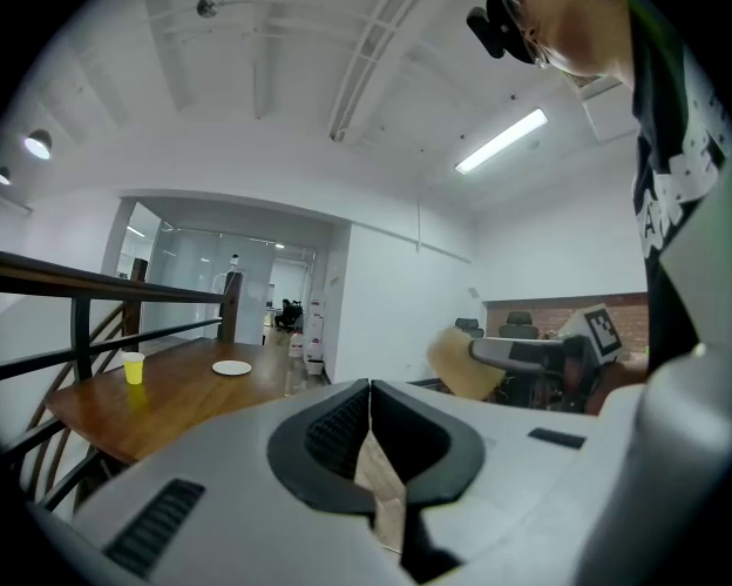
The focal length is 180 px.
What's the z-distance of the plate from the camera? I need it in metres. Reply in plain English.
Looks like 0.57 m.
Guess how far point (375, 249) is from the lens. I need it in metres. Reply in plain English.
Roughly 2.30 m.
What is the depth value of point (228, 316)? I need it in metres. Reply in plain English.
Roughly 1.51 m from the viewpoint.
